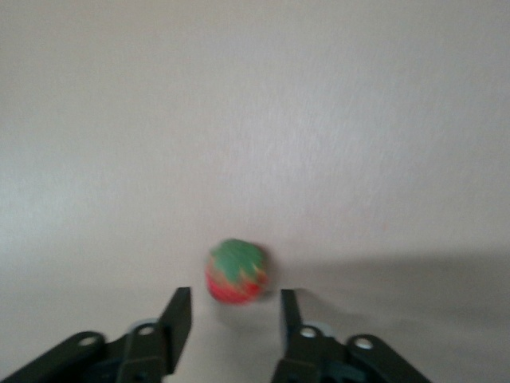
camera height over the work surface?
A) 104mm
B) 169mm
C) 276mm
B) 169mm
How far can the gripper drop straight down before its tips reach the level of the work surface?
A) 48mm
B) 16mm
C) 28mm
B) 16mm
